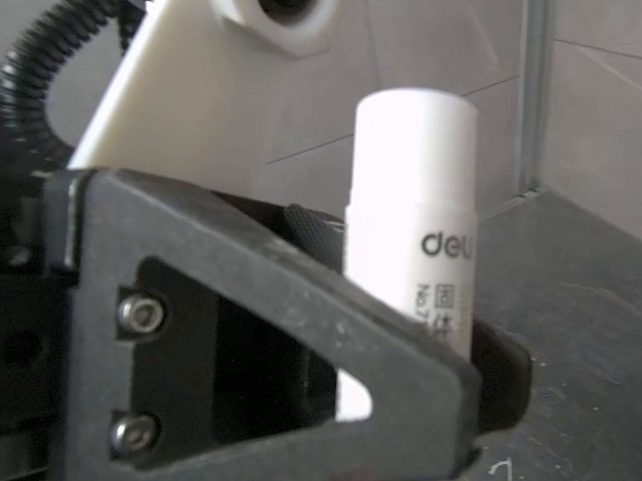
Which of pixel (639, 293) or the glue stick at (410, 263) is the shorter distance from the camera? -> the glue stick at (410, 263)
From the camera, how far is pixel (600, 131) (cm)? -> 62.2 cm
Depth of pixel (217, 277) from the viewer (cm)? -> 7.4 cm
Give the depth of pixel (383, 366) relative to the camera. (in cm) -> 5.8 cm
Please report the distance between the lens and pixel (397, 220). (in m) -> 0.067 m
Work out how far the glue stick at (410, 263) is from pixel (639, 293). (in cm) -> 59.5 cm
